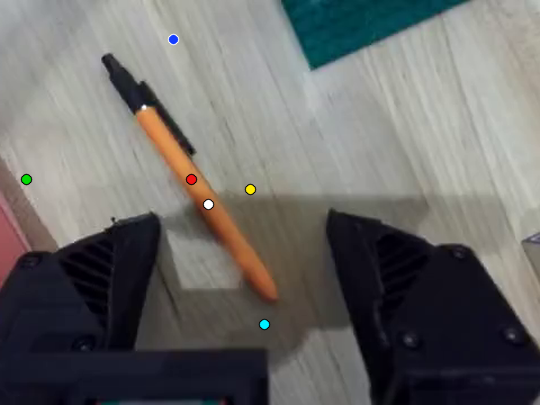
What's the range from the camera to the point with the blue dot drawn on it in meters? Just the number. 0.208
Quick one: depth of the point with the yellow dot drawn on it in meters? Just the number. 0.209
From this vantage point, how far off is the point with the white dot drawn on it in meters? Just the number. 0.202
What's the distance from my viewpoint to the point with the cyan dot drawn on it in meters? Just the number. 0.210
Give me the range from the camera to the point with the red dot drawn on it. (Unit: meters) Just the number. 0.201
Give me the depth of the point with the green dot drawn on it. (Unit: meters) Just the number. 0.205
